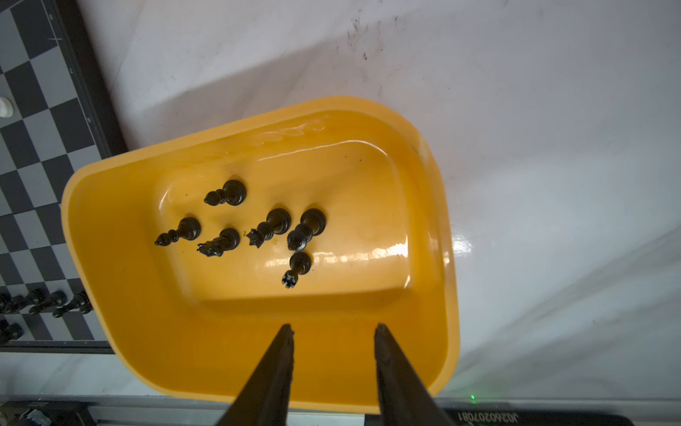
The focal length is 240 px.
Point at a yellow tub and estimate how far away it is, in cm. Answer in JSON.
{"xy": [192, 312], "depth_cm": 22.9}
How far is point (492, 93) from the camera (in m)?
0.144
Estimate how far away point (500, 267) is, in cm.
16.6
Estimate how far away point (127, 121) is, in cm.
20.9
